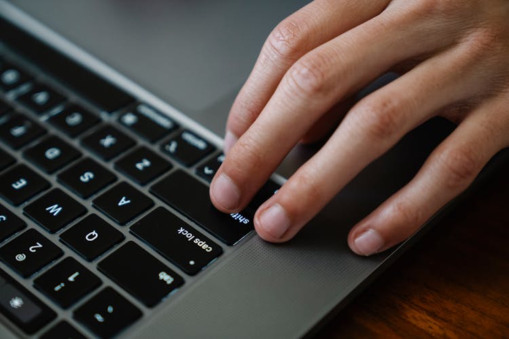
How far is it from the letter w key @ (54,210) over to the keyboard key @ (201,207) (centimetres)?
5.4 cm

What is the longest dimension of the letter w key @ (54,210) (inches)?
0.9 in

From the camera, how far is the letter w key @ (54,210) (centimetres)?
31.3 cm

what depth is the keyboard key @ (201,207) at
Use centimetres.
31.3 cm

